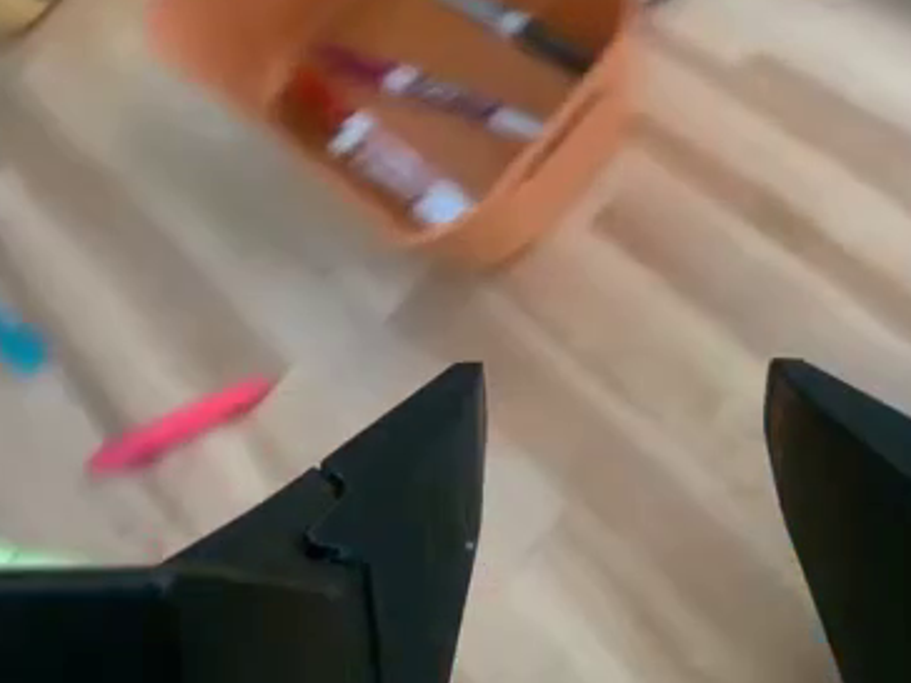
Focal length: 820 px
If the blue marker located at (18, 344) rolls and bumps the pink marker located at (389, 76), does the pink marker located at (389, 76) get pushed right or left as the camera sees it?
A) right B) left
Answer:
A)
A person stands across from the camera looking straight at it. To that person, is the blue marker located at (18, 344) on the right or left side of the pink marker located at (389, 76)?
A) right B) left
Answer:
A)
